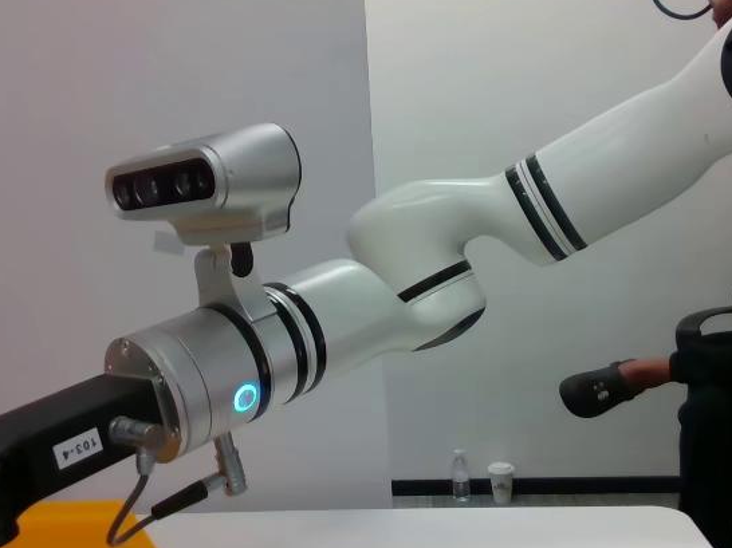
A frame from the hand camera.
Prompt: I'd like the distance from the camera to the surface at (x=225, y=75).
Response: about 30.2 in

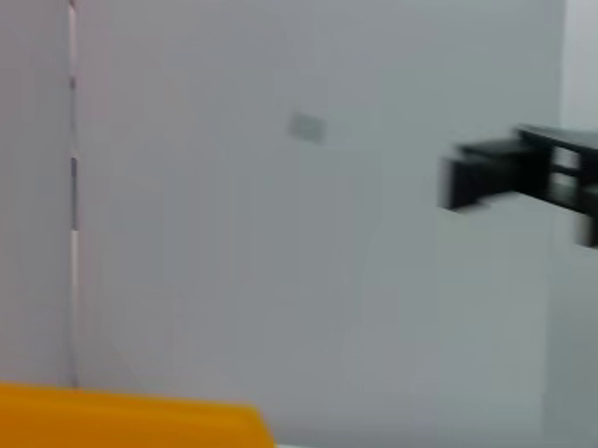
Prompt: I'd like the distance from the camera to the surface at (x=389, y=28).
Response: about 32.0 in

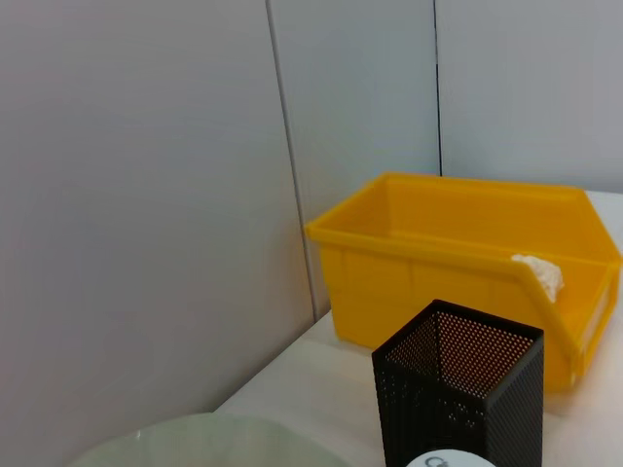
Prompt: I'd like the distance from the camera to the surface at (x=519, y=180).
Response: about 33.4 in

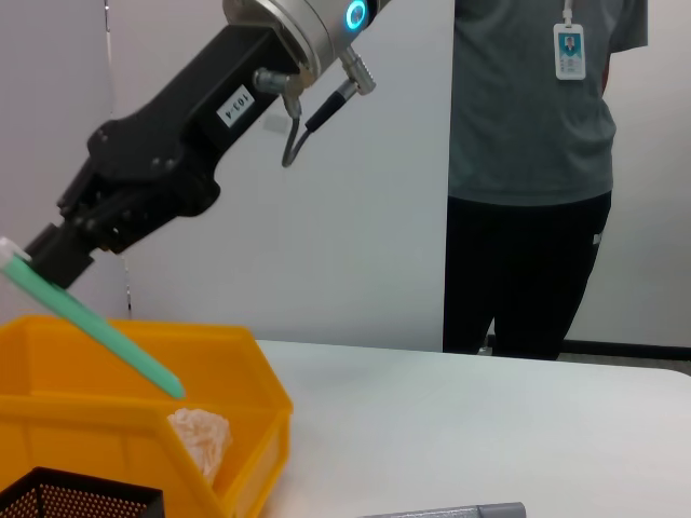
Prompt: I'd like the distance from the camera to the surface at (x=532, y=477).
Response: about 19.9 in

